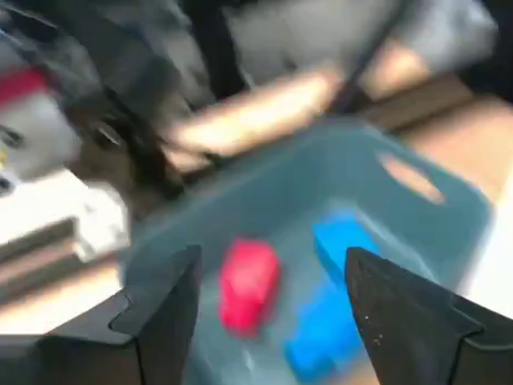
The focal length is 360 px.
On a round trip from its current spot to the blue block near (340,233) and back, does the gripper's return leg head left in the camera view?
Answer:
yes
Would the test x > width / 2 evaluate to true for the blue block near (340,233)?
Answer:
yes
